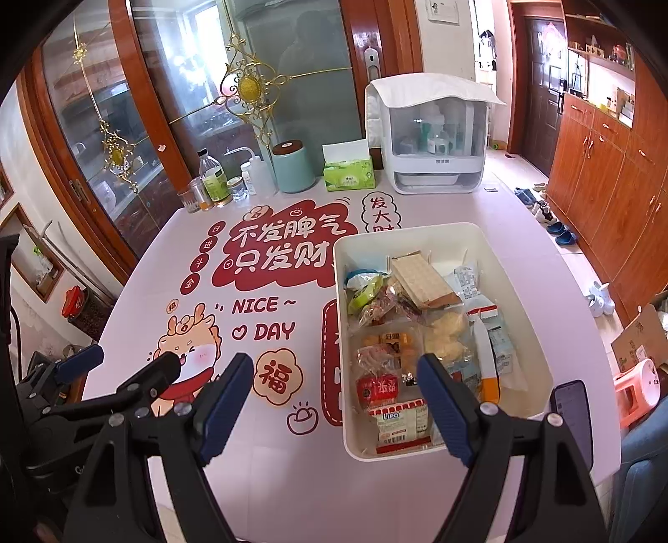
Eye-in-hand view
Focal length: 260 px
Q1. Using depth, how far is the spot at pixel (418, 82) from the spot at pixel (340, 408)?
A1. 61.5 cm

Q2. What's the distance to the spot at pixel (340, 408) from the camera position?
A2. 31.4 cm

Q3. So how far is the spot at pixel (300, 257) from the spot at pixel (317, 76)?
A3. 51.2 cm

